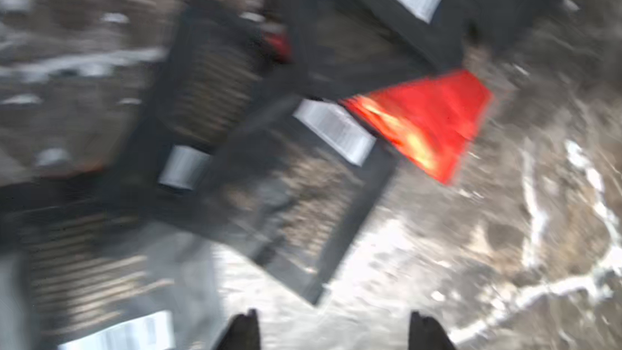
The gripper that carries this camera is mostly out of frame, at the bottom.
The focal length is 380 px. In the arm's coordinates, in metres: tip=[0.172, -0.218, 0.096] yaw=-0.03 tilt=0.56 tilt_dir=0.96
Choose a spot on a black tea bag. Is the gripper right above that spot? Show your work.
Black tea bag: at (350, 58)
Going straight down, the gripper lands at: (286, 237)
Error right in the picture ~ 0.023 m
Error up in the picture ~ 0.075 m
Picture right, in the arm's axes = (cos(yaw), sin(yaw)) = (cos(-0.03), sin(-0.03)) = (1.000, -0.030)
Picture up, in the arm's axes = (-sin(yaw), cos(yaw)) = (0.030, 1.000)
Move = error right * picture right + error up * picture up = 0.023 * (1.000, -0.030) + 0.075 * (0.030, 1.000) = (0.025, 0.074) m
New position = tip + move = (0.172, -0.218) + (0.025, 0.074) = (0.197, -0.144) m
Length of the move = sqrt(0.025**2 + 0.074**2) = 0.078 m
Lined up (within 0.02 m)? 0.078 >= 0.02, so no
